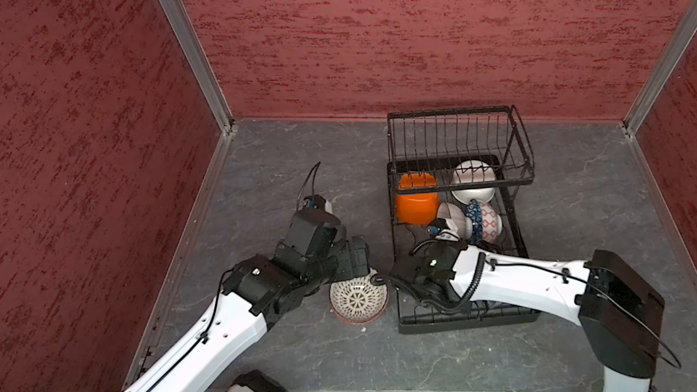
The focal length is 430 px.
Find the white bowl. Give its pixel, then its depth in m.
(483, 195), 1.011 m
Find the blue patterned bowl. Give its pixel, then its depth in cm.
(486, 222), 89.3 cm
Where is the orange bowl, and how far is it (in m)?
(418, 208), 0.972 m
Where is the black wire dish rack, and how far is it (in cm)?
(449, 171), 109.0 cm
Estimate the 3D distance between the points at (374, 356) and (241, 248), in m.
0.394
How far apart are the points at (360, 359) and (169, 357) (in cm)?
43.7
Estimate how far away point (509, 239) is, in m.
0.981
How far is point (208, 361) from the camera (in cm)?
46.0
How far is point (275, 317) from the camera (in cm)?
53.9
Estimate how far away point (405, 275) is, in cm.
68.5
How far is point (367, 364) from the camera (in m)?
0.819
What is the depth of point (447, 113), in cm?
90.0
